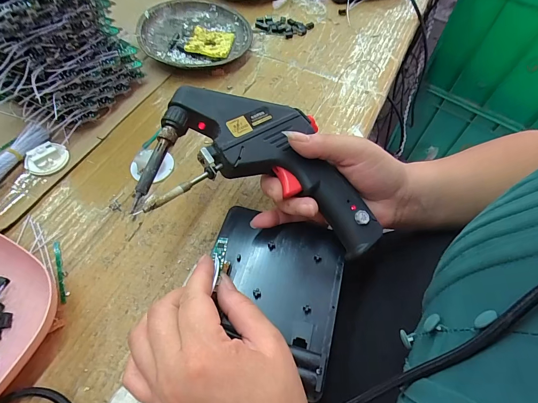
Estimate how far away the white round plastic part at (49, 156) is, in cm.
31.0
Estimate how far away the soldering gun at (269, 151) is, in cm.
25.2
